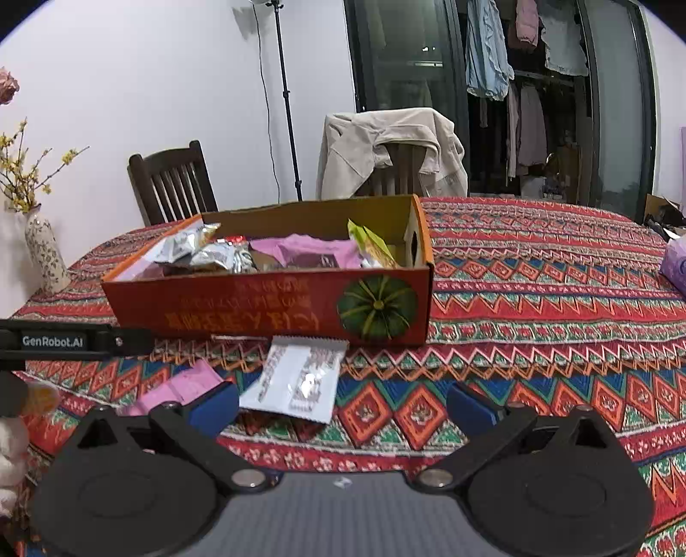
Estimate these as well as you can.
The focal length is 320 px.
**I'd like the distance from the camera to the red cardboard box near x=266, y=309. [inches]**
approx. 9.6 inches

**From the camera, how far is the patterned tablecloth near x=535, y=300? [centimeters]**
approx. 28.1 centimeters

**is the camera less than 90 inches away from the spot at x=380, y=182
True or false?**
true

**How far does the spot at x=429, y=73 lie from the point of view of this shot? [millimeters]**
approx. 1542 millimeters

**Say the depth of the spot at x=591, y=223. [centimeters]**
approx. 48.3 centimeters

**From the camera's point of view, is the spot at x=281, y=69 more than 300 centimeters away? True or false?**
false

